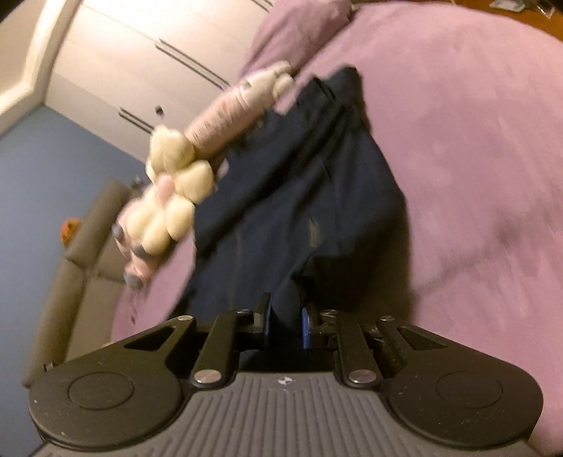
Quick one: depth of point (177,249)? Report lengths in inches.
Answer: 35
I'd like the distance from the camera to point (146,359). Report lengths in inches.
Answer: 2
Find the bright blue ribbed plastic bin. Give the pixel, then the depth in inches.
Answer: Not in this picture.
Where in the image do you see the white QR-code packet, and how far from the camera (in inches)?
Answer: Not in the image.
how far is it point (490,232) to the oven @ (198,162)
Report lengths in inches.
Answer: No oven in this image.
